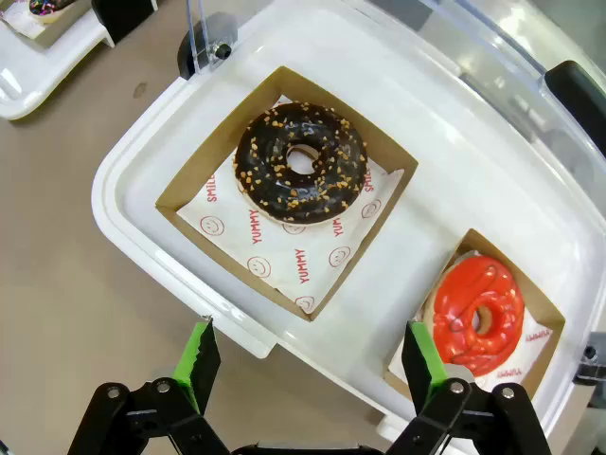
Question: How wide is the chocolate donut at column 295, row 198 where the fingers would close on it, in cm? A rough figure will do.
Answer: Probably around 9 cm.

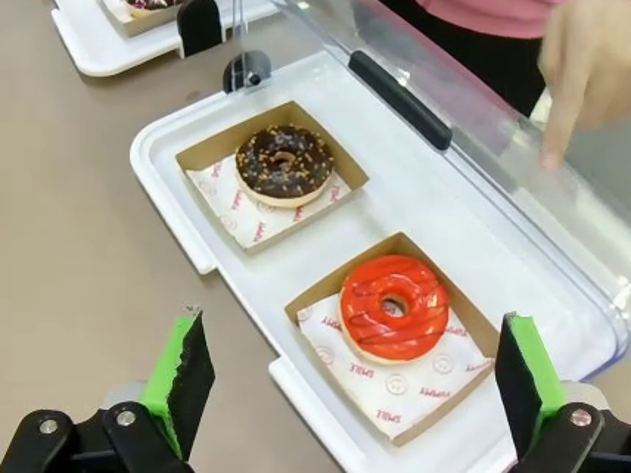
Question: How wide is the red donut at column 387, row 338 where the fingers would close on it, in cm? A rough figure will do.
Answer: Probably around 9 cm.

